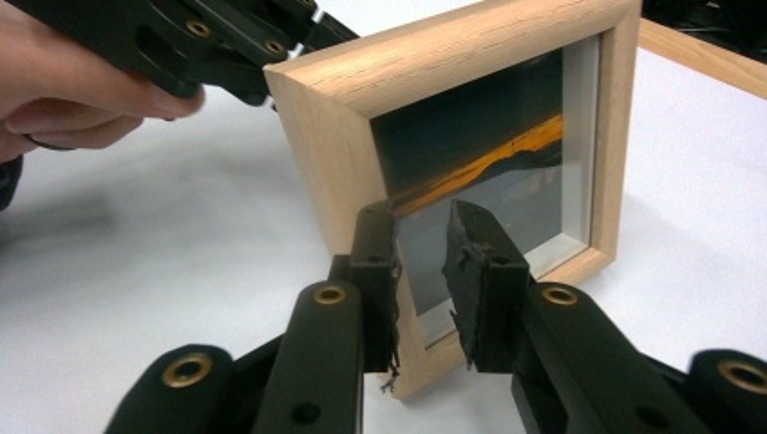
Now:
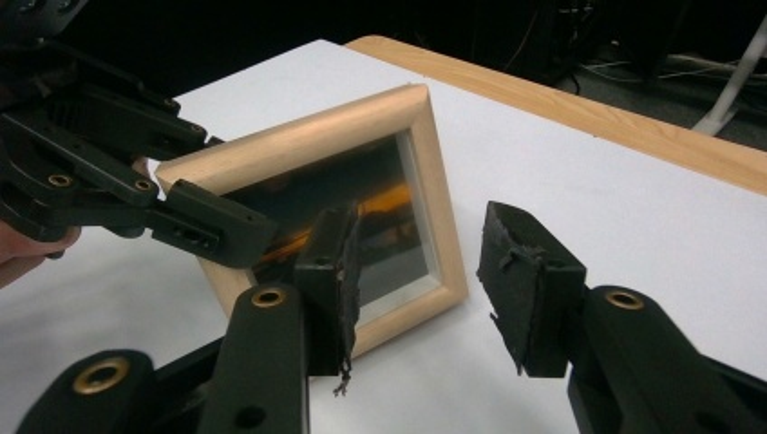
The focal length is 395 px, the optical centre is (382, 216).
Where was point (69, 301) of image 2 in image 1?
[126, 217]
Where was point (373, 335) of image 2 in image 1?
hidden
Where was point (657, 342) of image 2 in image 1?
on the gripper
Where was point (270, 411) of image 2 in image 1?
on the gripper
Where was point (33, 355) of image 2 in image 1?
[87, 275]
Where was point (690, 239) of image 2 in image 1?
out of view
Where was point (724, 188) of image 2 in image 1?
out of view
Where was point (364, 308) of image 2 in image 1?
hidden
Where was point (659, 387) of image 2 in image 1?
on the gripper
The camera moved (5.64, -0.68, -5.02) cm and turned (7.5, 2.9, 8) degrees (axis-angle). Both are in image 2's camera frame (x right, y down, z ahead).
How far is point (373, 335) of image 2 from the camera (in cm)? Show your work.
Match in image 1: hidden, so can't triangulate
Depth ≈ 20.0 cm
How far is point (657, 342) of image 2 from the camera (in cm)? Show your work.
Match in image 1: it moves with the camera, so can't triangulate
Depth ≈ 5.6 cm
